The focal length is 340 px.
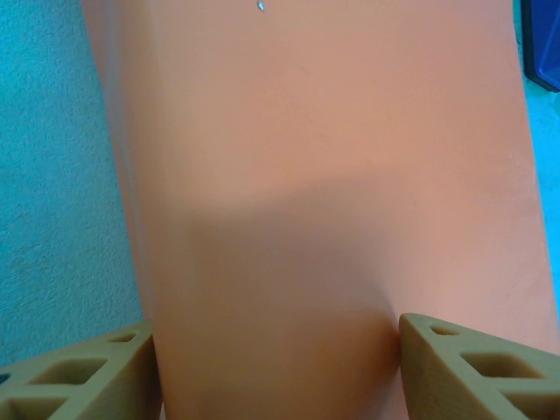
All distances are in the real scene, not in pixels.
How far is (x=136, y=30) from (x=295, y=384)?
0.08m

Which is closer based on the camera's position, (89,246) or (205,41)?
(205,41)

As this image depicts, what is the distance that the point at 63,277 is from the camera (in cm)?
10.8

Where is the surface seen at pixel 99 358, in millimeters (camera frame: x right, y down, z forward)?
(-37, 32, 71)

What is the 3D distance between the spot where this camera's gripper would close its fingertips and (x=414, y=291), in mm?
39

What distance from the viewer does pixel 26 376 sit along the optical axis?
65mm

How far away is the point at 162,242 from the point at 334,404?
2.16 inches

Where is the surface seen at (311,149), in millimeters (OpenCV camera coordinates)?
(8, -14, 82)

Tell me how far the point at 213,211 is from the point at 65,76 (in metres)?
0.08

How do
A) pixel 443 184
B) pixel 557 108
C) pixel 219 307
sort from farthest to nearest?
pixel 557 108 > pixel 443 184 > pixel 219 307

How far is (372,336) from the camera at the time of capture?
0.09 meters

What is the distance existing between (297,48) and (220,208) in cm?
4.3

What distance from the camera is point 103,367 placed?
67 mm

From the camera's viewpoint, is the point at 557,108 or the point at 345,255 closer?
the point at 345,255

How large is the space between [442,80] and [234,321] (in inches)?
3.77

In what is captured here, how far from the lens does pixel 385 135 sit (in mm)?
94

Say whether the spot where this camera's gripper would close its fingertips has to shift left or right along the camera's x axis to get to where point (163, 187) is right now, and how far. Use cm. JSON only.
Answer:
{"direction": "left", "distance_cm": 2.4}

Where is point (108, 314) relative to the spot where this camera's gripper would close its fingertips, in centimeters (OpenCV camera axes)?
(-5.8, 0.2, 2.0)

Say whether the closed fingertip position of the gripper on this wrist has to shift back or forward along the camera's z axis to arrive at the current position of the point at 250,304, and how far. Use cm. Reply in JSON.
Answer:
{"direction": "back", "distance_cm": 2.1}

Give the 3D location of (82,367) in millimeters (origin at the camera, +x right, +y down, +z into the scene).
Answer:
(-41, 34, 72)

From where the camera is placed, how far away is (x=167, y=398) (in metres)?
0.07

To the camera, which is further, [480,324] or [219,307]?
[480,324]

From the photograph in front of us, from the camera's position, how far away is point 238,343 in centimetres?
7.1

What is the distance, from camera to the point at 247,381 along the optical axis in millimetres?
71

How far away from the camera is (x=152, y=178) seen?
0.07 metres

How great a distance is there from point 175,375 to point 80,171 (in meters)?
0.08

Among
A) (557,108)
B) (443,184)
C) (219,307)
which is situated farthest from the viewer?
(557,108)
